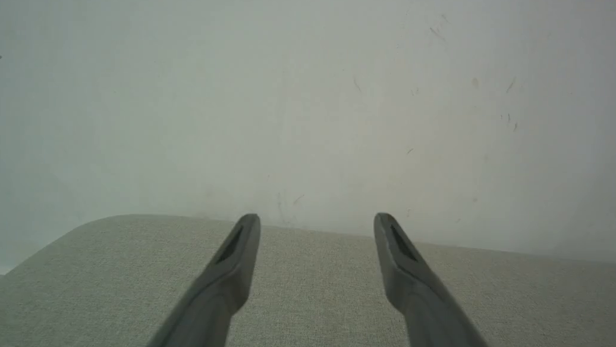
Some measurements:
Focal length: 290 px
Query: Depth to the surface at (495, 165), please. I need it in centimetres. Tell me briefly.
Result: Looks like 54 cm.
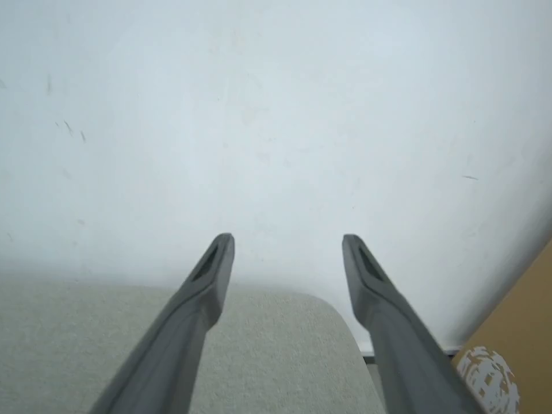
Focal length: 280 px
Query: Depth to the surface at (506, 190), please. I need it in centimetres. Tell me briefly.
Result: Looks like 56 cm.
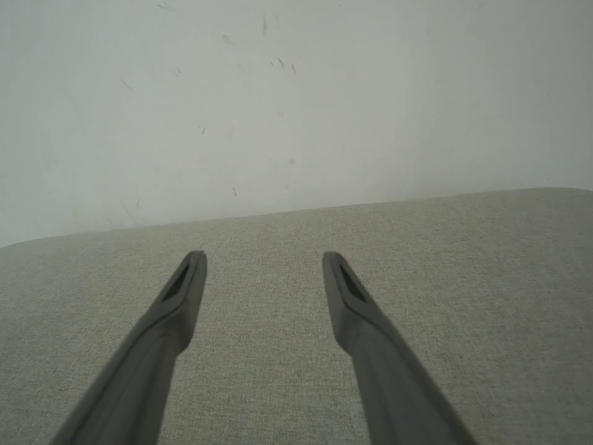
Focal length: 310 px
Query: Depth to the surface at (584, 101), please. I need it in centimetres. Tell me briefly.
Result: Looks like 49 cm.
